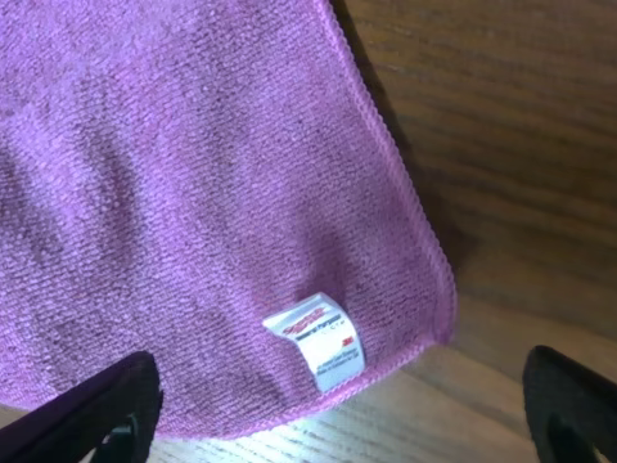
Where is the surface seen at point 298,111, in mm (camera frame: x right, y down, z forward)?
(-3, -40, 138)

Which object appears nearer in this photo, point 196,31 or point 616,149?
point 616,149

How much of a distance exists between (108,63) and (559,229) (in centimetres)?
15.3

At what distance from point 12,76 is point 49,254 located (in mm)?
81

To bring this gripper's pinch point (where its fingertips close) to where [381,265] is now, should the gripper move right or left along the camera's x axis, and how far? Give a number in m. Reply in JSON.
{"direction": "right", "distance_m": 0.018}

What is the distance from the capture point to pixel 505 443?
12.9 centimetres

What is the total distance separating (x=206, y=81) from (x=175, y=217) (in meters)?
0.047

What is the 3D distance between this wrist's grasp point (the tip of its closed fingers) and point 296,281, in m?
0.051

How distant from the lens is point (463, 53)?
0.405 feet

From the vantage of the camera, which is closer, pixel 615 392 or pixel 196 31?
pixel 615 392

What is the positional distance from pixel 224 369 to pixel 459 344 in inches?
3.14

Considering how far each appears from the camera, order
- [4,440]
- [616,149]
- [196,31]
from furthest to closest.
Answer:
[196,31]
[616,149]
[4,440]

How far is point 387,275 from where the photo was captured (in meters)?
0.133

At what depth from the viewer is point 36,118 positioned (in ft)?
0.473

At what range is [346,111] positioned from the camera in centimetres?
13.4

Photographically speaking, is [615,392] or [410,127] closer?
[615,392]

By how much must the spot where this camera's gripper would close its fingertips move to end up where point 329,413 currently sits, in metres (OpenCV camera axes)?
(0.002, 0.029, 0.050)

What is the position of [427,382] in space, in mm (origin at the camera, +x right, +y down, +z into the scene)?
(39, 49, 134)

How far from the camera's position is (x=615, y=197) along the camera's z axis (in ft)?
0.377

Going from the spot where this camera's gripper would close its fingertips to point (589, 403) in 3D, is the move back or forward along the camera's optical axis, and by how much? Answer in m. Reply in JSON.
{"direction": "back", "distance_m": 0.028}

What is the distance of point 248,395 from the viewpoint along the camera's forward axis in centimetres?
14.4

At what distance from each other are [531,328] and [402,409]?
0.049 m

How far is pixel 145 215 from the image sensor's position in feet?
0.476

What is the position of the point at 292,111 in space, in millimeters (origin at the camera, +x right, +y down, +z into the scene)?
(-5, -40, 139)

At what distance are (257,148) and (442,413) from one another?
0.107 metres

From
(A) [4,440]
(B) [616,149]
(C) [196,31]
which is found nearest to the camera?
(A) [4,440]

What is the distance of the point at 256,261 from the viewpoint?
145 millimetres
